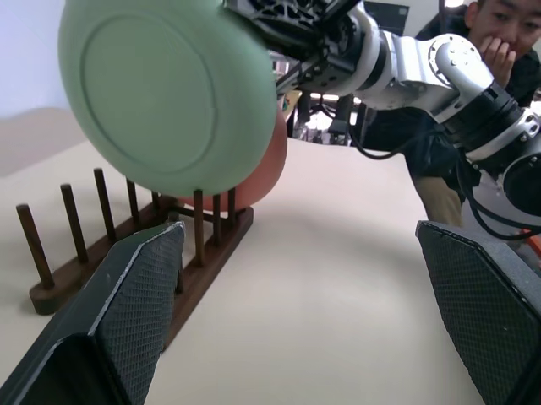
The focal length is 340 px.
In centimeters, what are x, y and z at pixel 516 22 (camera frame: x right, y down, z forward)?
(53.9, -41.0, 74.1)

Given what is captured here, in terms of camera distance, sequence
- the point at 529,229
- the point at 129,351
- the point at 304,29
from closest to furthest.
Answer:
the point at 129,351 → the point at 304,29 → the point at 529,229

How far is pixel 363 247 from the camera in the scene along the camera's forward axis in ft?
1.296

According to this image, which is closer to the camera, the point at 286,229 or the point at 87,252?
the point at 87,252

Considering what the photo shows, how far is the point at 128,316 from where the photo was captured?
65mm

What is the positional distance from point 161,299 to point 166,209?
33.4cm

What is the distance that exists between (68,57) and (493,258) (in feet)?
0.958

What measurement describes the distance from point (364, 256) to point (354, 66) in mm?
206

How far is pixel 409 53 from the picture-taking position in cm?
29.0

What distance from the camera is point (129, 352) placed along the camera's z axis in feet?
0.213

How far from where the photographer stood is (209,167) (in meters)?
0.272

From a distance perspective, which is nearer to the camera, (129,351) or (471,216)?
(129,351)

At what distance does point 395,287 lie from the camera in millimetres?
341

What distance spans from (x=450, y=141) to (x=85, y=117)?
0.338m

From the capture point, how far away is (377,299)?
1.068ft

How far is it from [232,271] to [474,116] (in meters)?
0.272

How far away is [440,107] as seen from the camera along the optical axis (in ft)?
1.037

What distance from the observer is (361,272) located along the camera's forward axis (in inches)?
14.04

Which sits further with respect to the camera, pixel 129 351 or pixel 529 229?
pixel 529 229

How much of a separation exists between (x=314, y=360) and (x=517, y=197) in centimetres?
23.4

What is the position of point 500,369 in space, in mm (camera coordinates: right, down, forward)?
(44, 32, 65)

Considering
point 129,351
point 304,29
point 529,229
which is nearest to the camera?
point 129,351

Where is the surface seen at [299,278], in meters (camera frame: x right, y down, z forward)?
(0.025, 0.075, 0.339)
